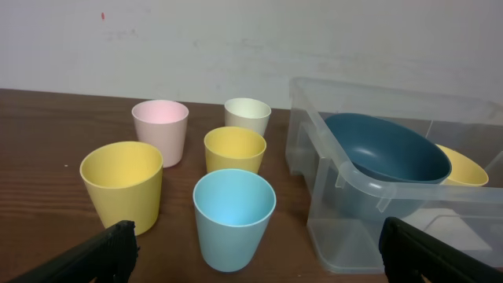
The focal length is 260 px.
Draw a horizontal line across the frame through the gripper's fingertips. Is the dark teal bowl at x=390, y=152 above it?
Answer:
Yes
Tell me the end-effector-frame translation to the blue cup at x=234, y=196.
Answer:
2.0 cm to the left, 10.2 cm down, 15.2 cm forward
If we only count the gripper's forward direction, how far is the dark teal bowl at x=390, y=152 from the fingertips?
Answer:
About 28.2 cm
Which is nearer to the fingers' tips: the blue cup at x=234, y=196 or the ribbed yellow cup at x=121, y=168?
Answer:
The blue cup
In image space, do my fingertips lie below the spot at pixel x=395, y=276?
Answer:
No
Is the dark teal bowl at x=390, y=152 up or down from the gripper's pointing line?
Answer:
Down
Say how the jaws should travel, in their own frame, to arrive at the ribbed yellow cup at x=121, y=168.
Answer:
15.2 cm to the left, 8.4 cm down, 17.8 cm forward
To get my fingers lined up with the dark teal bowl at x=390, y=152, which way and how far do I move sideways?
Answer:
21.6 cm to the right
